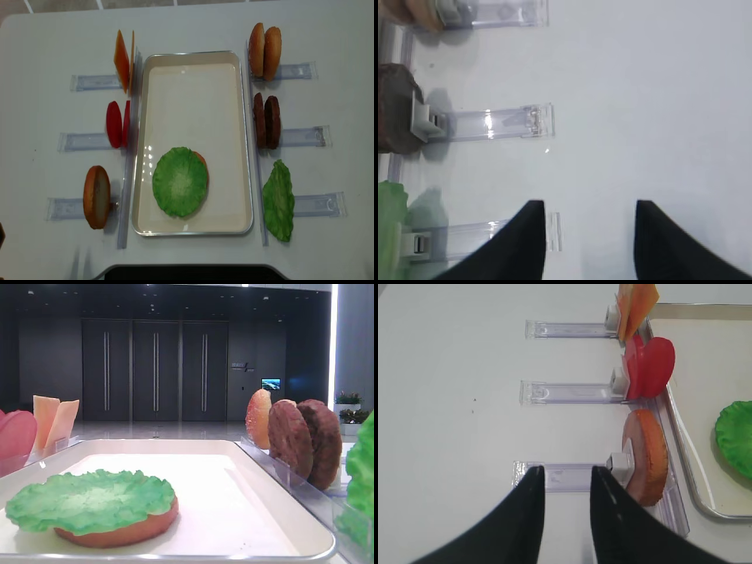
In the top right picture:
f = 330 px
[request] For alignment with the lettuce near 385,225, how should the TCP move sideways and vertically in the tool frame in millimetres?
[reply] left by 169, down by 90
[request] What distance along the pointing axis separates the jaws from the lettuce near 385,225 in millimetres?
[reply] 134
